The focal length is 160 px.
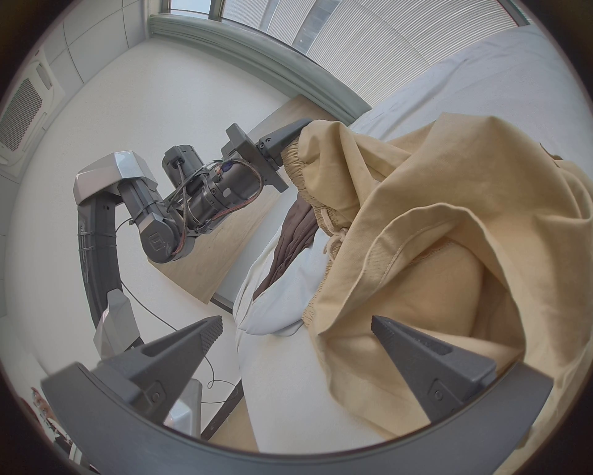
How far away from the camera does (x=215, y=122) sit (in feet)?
2.697

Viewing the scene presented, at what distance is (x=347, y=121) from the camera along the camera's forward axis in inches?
40.07

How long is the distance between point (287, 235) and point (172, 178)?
289 millimetres

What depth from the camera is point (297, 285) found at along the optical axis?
264mm

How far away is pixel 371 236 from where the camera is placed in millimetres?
100

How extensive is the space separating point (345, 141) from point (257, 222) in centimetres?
71.4

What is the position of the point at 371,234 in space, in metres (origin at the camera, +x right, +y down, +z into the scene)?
(0.051, -0.002, 0.100)

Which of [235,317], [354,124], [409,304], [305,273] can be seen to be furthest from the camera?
[354,124]

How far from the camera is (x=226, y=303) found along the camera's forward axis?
0.748 m

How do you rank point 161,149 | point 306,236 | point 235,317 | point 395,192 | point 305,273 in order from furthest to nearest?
point 161,149 > point 235,317 > point 306,236 > point 305,273 > point 395,192

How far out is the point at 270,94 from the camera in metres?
0.988

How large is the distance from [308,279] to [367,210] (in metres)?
0.183

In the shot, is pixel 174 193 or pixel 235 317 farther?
pixel 235 317

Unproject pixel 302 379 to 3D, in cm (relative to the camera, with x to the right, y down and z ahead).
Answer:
(1.0, 17.6, 15.9)

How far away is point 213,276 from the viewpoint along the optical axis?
0.717 m

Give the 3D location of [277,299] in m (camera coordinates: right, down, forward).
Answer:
(-0.030, 0.105, 0.263)

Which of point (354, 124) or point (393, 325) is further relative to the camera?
point (354, 124)

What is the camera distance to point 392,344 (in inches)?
2.55

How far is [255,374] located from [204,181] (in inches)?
13.07

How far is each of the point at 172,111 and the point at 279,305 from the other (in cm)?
131.1

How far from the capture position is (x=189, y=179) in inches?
6.97

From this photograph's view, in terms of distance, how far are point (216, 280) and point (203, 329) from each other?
75.1cm

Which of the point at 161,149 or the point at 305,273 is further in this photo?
the point at 161,149
